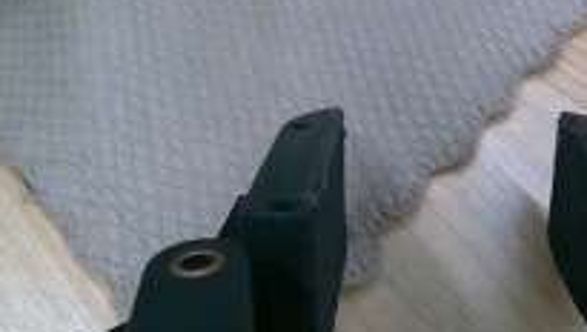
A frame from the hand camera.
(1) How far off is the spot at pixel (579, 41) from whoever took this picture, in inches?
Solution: 4.8 in
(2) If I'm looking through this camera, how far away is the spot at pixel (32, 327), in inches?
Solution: 4.4 in
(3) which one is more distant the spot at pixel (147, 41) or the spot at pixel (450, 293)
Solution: The spot at pixel (147, 41)
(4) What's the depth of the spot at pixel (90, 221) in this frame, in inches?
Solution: 4.7 in
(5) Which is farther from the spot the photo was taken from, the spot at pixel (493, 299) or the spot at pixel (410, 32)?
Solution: The spot at pixel (410, 32)
